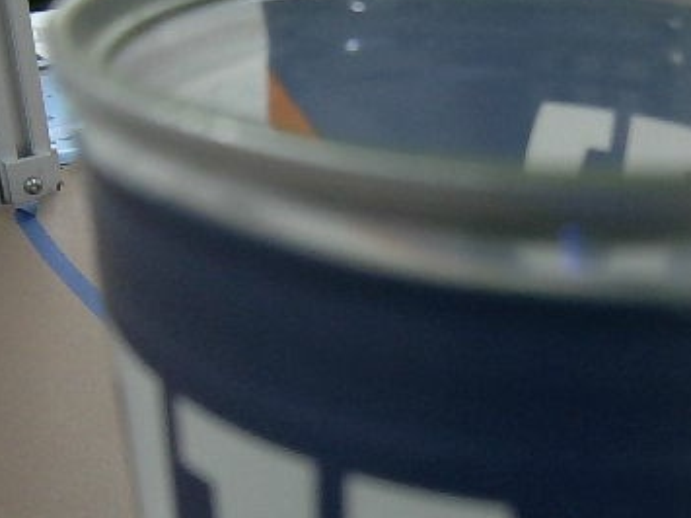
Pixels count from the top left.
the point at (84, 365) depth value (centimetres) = 39.1
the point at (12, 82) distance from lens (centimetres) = 48.2
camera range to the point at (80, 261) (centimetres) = 46.3
